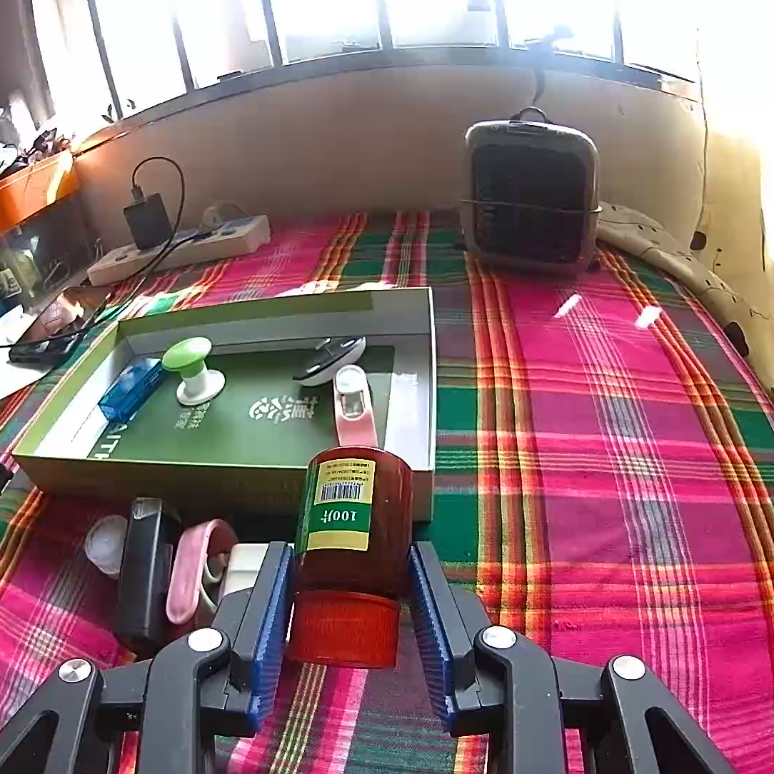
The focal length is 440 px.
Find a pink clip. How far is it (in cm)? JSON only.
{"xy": [215, 538], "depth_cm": 17.5}
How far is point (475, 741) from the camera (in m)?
0.120
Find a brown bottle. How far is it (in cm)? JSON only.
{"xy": [354, 528], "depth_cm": 10.6}
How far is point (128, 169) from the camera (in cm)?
52.6
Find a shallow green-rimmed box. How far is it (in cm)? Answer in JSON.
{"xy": [247, 470], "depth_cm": 17.7}
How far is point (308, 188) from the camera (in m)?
0.509
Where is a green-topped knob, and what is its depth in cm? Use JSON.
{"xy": [203, 383], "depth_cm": 26.9}
